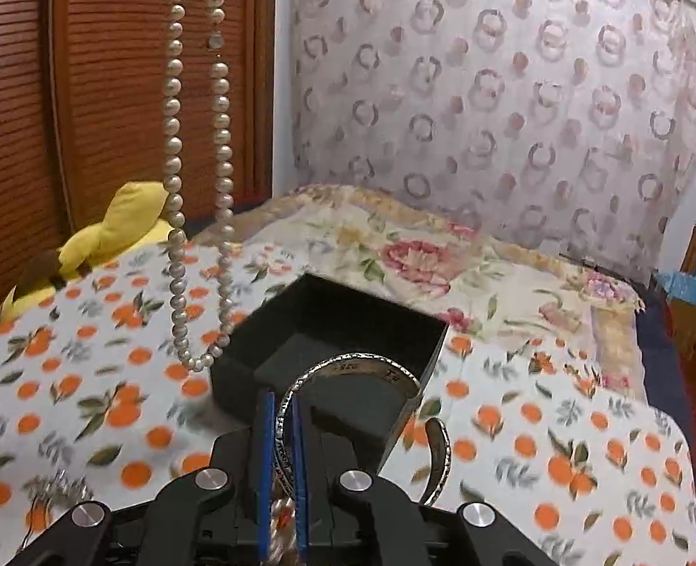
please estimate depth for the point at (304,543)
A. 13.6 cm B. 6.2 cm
B.

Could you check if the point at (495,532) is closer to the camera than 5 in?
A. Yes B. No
A.

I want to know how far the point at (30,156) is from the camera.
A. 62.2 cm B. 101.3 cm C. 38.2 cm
A.

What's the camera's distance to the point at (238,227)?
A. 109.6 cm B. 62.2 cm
A.

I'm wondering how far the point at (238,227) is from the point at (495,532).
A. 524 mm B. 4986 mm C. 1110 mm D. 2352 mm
C.

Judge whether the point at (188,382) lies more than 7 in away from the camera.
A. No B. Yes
B.

